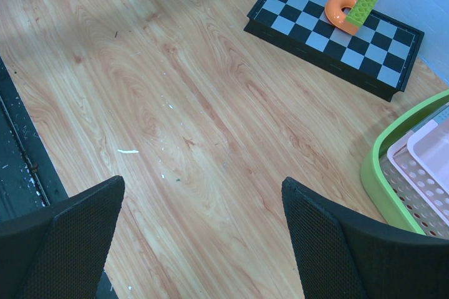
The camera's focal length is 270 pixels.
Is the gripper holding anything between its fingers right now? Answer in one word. No
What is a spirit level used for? Checking that a surface is level
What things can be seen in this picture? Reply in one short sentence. I can see a checkered board with an orange curved piece and a green toy brick on it, a green container with pale pink trays inside, a wood-grain surface and two dark gripper fingers.
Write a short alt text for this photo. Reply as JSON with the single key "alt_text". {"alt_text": "A wood-grain surface seen from above, with a checkered board and toy pieces at the top and a green container on the right"}
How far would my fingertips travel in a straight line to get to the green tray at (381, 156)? around 345 millimetres
